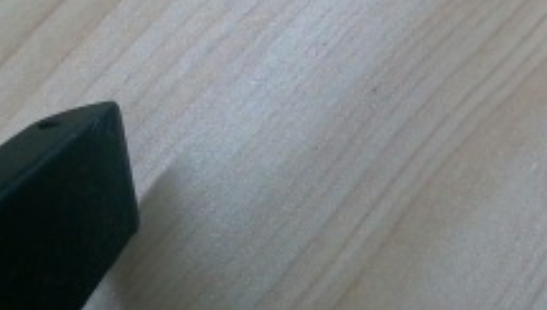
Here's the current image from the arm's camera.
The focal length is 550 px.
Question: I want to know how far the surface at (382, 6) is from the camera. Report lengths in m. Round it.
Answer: 0.11 m

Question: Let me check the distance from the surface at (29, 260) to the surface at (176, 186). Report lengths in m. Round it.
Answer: 0.04 m

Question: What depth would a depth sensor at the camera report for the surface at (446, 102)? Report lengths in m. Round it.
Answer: 0.10 m

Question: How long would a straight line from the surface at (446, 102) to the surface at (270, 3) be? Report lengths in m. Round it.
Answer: 0.04 m

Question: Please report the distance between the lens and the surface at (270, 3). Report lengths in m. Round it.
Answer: 0.11 m

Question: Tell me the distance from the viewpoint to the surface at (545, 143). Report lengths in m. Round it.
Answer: 0.09 m

